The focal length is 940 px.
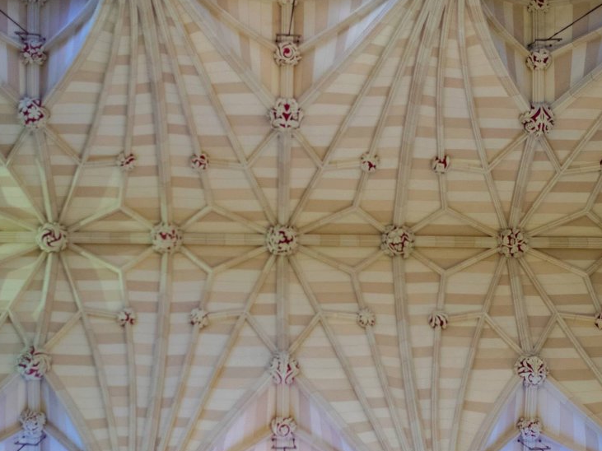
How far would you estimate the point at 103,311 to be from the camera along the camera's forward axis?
22.3 meters

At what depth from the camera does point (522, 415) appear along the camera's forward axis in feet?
71.9

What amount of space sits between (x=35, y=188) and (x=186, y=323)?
15.6 ft

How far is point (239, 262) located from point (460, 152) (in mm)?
5912

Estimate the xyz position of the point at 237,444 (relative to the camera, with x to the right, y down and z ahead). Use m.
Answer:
(-1.46, 5.02, 21.52)

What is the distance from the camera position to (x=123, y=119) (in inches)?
851

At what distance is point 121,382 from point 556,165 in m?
11.4

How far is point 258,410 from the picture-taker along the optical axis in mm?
21859

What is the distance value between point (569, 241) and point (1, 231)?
13.7m

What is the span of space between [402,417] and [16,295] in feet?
31.0

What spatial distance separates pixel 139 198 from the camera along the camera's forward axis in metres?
22.6

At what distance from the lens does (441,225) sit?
23280 mm

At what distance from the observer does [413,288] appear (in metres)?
23.0

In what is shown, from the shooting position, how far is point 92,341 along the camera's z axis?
22.0 metres

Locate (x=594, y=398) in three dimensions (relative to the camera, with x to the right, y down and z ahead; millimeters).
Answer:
(6805, 4023, 21772)

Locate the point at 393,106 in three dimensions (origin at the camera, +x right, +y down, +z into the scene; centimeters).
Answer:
(212, -273, 2177)

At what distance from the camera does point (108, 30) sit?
2024 centimetres

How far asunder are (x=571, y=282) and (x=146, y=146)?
10801mm
